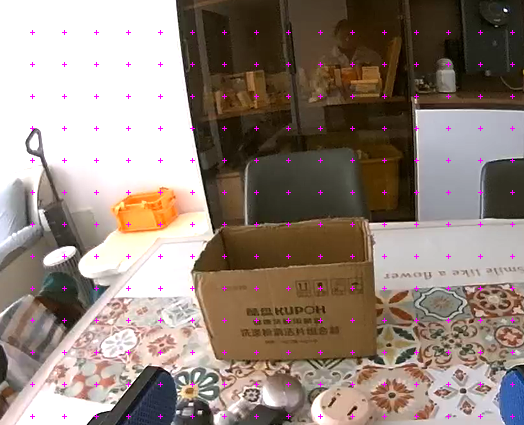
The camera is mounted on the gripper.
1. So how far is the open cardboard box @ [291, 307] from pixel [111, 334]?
about 38.7 cm
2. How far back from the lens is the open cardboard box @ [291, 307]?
about 49.1 cm
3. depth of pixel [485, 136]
about 117.5 cm
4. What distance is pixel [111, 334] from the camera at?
about 67.8 cm
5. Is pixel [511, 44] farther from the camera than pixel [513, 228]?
yes
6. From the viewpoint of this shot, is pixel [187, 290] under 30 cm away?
no
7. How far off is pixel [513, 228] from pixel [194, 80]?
about 124.3 cm
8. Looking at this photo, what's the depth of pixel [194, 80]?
about 150.6 cm
